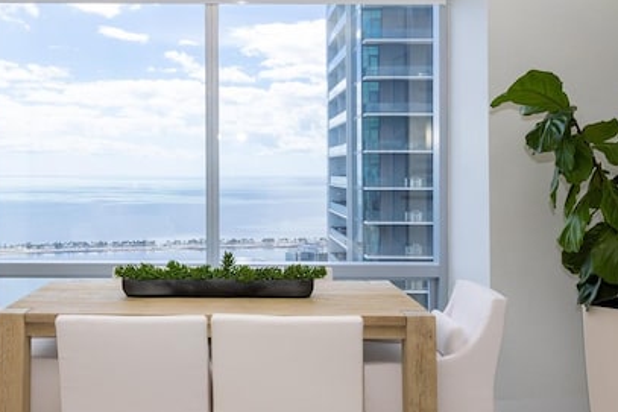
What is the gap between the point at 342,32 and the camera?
4.42 meters

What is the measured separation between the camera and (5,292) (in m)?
4.29

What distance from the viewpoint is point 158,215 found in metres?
4.37

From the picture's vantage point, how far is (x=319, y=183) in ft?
14.6

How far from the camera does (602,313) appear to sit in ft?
9.95

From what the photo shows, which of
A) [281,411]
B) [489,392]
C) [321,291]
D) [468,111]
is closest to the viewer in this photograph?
[281,411]

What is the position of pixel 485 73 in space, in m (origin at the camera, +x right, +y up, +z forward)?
(0.95, 0.71, 3.80)

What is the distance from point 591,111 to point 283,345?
2340 mm

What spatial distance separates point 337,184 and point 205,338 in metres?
2.19

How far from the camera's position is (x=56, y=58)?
4.32 meters

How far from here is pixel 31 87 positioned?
4305 millimetres

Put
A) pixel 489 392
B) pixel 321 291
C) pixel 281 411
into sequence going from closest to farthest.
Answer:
pixel 281 411 < pixel 489 392 < pixel 321 291

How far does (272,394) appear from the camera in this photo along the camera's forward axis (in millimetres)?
2384

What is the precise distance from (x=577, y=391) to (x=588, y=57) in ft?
5.89

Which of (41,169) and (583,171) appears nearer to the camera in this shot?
(583,171)

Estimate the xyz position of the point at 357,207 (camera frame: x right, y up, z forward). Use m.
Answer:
(0.31, -0.01, 4.44)

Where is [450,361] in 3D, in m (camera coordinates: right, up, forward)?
(0.58, -0.64, 2.81)

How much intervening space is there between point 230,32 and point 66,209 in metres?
1.54

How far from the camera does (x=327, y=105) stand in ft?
14.5

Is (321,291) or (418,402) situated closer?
(418,402)

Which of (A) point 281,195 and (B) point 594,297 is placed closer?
(B) point 594,297

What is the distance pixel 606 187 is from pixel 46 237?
10.7 ft

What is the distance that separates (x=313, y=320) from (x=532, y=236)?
6.00 ft
